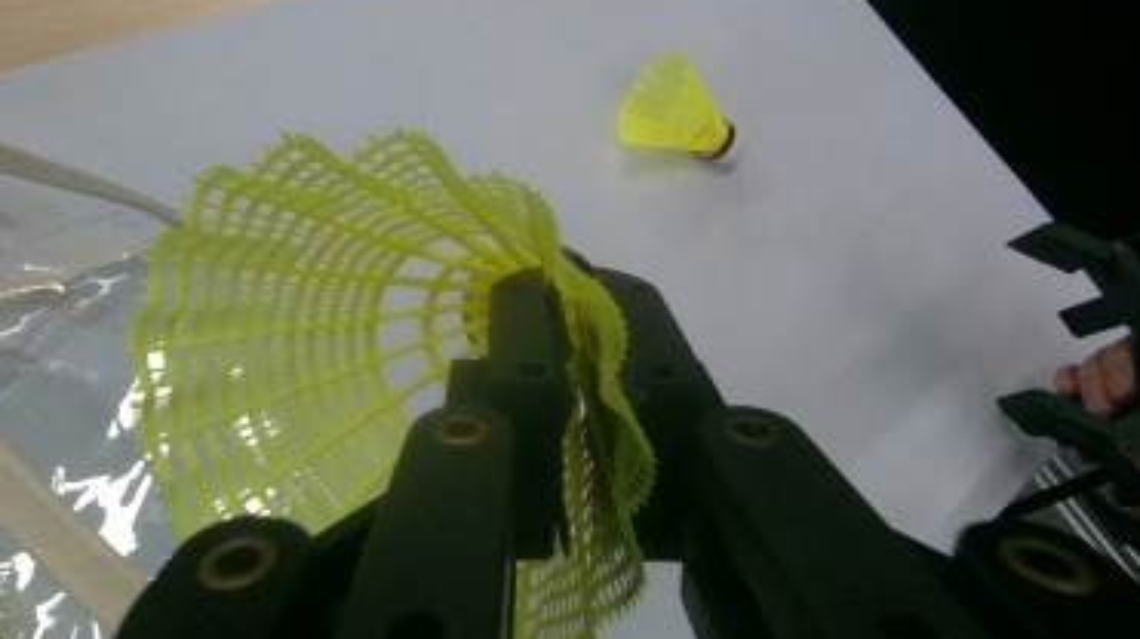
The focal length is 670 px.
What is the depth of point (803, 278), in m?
0.437
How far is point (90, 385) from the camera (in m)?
0.306
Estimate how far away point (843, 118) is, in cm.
49.9
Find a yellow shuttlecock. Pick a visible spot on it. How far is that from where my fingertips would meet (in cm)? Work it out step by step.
Where the fingertips would meet: at (561, 330), depth ≈ 11.4 cm
Yellow shuttlecock: at (668, 121), depth ≈ 41.3 cm
Ahead = object depth - fingertip depth = 41.3 - 11.4 = 29.9 cm
Right of the fingertips ≈ 9.2 cm
Down from the fingertips ≈ -11.0 cm
Total distance = sqrt(ahead^2 + right^2 + down^2) = sqrt(29.9^2 + 9.2^2 + (-11.0)^2) = 33.2 cm
